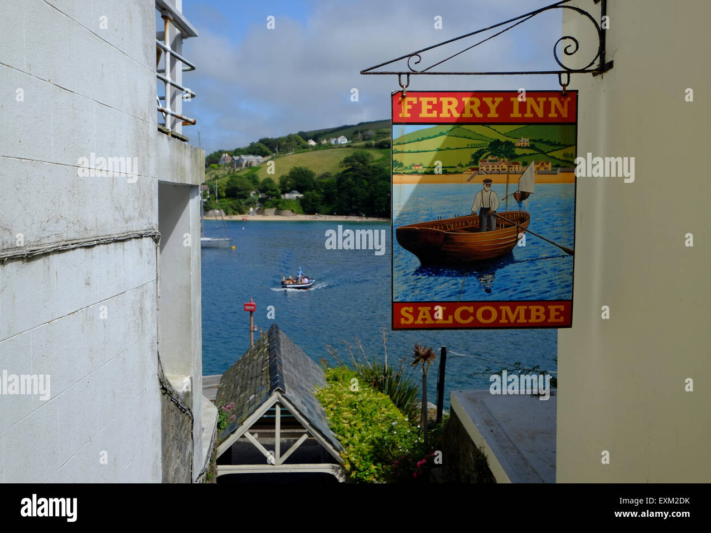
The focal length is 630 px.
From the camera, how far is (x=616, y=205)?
4833 mm

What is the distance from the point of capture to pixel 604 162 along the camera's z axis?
4950 mm

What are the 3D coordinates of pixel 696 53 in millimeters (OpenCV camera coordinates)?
(2025, -1264, 3759)

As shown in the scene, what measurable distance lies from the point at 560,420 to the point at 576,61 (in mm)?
3288

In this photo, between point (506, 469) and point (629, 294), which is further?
point (506, 469)

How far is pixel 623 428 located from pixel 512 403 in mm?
4666

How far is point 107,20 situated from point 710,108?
4.27m

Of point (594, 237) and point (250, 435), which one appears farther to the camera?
point (250, 435)

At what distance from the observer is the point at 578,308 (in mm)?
5481

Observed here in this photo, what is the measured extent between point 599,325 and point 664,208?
1.32 meters

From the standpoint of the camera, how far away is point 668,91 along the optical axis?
408 cm

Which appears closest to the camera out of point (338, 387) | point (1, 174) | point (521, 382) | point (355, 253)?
point (1, 174)

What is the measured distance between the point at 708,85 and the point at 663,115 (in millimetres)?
507

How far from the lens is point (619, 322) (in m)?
4.82

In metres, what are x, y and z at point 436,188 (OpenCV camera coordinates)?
(0.62, -0.60, 4.87)

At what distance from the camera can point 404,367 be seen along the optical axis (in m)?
28.8

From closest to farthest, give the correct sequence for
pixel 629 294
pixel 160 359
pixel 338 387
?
1. pixel 629 294
2. pixel 160 359
3. pixel 338 387

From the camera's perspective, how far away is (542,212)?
16.3ft

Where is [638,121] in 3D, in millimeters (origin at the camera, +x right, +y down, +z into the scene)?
(1998, -1021, 4462)

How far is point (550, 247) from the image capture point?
16.5 feet

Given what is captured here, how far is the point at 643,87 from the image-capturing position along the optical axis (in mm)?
4380

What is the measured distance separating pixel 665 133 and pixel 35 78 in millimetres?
3932

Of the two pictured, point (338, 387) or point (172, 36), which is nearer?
point (172, 36)
